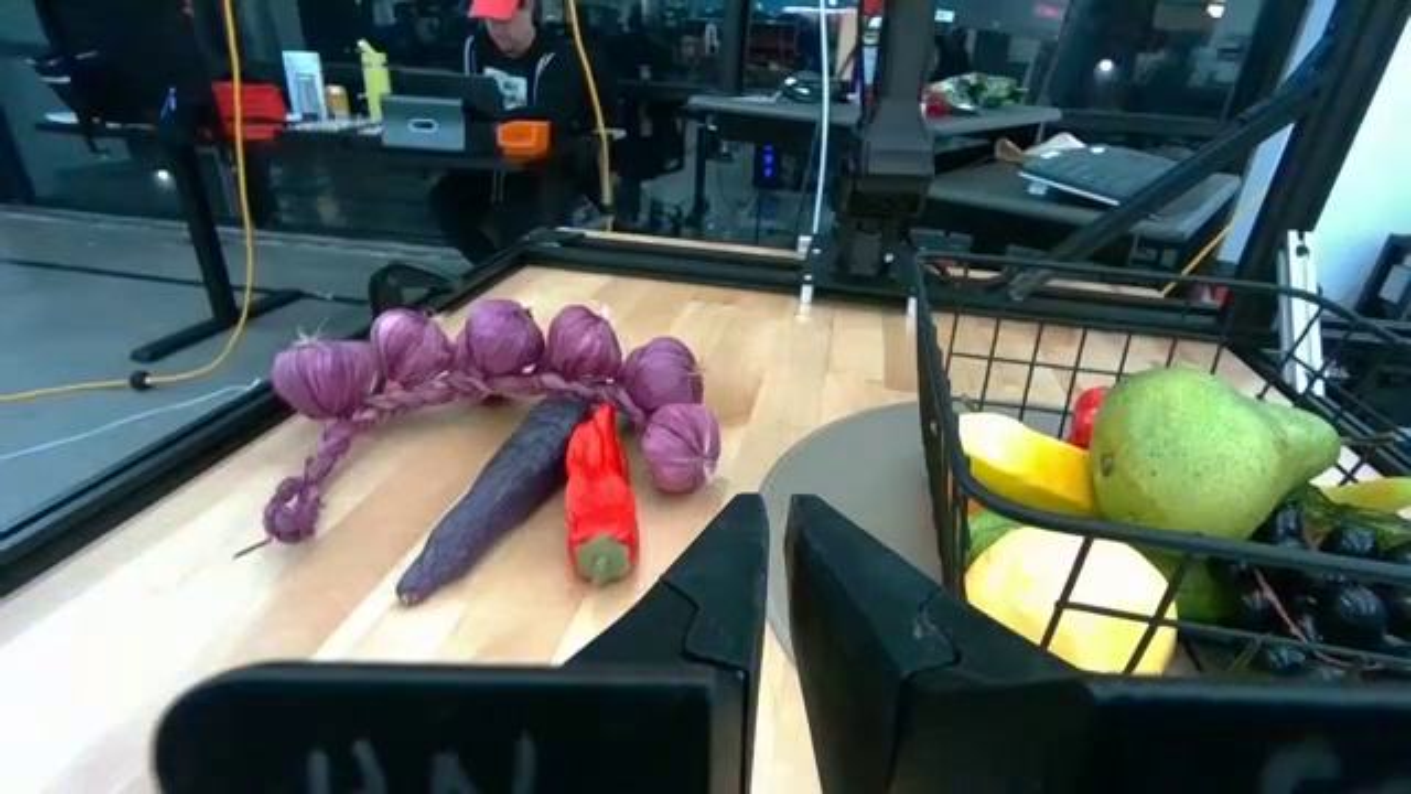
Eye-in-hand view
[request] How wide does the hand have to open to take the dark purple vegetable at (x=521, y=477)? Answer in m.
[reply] roughly 0.034 m
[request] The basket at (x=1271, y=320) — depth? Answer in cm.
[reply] Estimated at 66.3 cm.
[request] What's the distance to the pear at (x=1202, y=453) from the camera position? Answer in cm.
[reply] 28.3 cm, roughly.
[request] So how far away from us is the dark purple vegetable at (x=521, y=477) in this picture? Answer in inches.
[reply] Maybe 15.6 in.
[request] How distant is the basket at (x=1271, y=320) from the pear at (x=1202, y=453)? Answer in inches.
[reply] Approximately 20.1 in.
